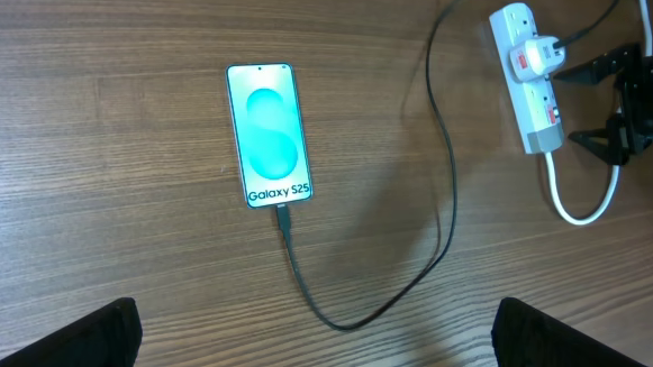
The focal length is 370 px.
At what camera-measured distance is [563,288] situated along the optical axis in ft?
1.746

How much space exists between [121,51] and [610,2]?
75.2cm

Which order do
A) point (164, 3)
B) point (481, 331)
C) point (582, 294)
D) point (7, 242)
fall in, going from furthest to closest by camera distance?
point (582, 294), point (481, 331), point (164, 3), point (7, 242)

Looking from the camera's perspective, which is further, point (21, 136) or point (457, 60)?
point (457, 60)

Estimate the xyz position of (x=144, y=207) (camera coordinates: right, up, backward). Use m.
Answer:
(-0.168, -0.022, -0.332)

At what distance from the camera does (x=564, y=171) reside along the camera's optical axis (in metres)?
0.549

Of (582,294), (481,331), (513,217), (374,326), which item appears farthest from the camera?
(582,294)

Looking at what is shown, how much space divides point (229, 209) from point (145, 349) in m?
0.148

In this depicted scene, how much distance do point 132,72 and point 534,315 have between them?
1.209 feet

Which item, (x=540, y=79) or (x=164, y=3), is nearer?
(x=164, y=3)

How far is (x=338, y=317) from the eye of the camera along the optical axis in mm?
396

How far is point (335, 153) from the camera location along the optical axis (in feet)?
1.341

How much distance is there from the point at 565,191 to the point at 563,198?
1.1 centimetres

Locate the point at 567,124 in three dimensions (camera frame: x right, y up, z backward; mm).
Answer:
(366, 91, -558)

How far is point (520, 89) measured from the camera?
0.500 meters

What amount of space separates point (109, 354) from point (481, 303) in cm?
48.0

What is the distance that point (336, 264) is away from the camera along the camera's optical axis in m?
0.400

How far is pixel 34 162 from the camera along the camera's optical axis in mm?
303

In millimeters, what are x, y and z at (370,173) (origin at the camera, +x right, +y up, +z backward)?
(50, 12, -424)

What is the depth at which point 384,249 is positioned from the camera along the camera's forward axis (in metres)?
0.424

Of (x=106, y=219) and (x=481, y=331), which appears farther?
(x=481, y=331)

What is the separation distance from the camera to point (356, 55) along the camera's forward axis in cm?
42.9

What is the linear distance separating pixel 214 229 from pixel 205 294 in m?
0.063
